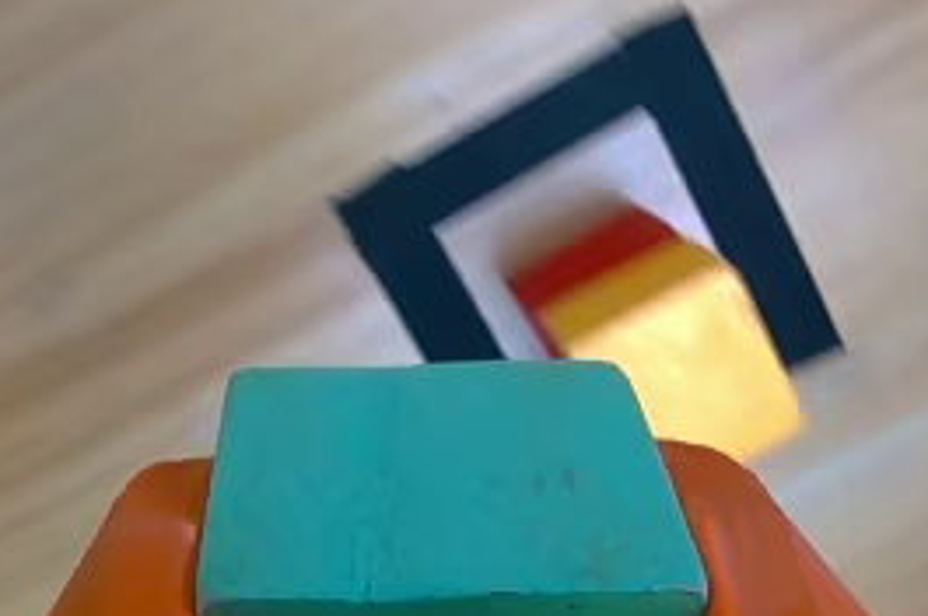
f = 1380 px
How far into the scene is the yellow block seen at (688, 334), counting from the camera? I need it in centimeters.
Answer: 28.7 cm
